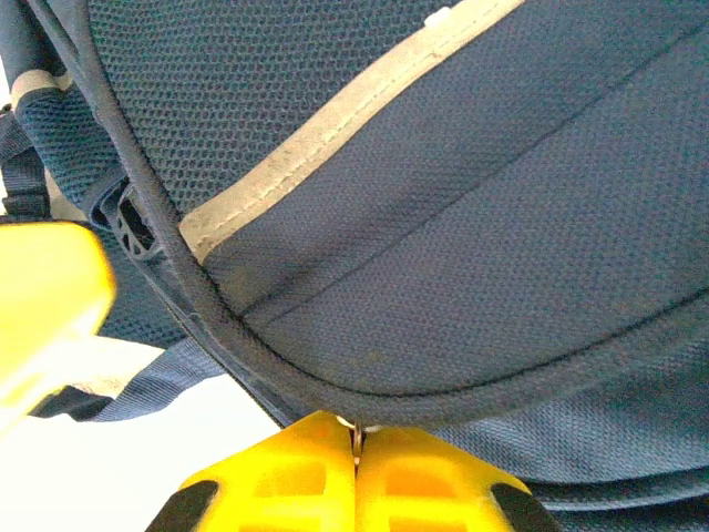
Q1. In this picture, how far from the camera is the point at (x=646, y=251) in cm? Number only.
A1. 8.0

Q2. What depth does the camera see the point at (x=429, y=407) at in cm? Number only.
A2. 7.8

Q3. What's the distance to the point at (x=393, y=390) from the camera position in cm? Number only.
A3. 8.2

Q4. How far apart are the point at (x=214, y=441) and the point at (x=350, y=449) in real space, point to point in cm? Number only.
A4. 15.8

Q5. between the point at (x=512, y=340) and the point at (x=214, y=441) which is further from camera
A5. point at (x=214, y=441)

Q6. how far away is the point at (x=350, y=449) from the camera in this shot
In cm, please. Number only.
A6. 7.4

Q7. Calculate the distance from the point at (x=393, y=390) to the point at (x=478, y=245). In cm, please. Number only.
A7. 3.2

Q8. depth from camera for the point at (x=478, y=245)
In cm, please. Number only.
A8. 8.6

